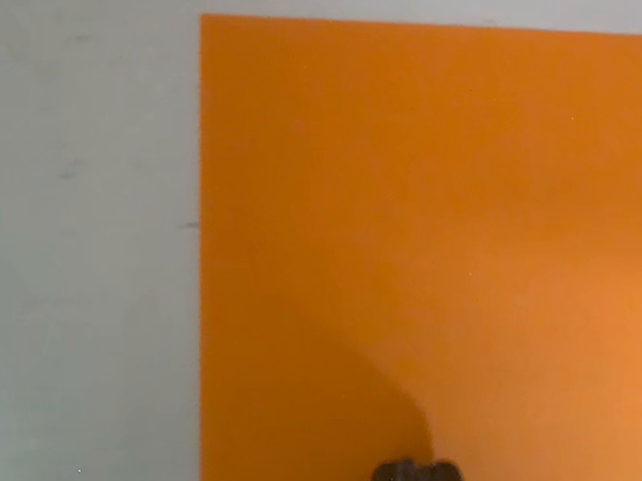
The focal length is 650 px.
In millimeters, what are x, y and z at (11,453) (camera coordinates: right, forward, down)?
(-38, 96, 24)

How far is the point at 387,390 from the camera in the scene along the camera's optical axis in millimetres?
96

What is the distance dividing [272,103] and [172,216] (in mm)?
19

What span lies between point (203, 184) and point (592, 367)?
0.204 ft

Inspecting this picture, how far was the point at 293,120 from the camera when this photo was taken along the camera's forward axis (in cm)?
8.5

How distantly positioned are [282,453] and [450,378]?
2.5 centimetres

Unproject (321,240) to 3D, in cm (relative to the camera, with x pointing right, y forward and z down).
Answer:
(0.1, 9.0, 0.0)

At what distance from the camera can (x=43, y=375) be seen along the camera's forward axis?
0.308 feet

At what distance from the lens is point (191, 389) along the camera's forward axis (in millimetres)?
96

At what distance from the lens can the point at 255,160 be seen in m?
0.09

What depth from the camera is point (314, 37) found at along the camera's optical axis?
83 millimetres

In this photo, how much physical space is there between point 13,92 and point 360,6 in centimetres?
4.3

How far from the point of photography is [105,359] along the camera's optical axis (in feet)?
0.31

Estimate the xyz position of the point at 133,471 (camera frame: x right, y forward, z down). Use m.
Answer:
(-0.024, 0.098, 0.028)

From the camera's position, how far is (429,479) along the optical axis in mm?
94

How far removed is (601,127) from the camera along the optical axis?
88 mm

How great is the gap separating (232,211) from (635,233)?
5.8 cm
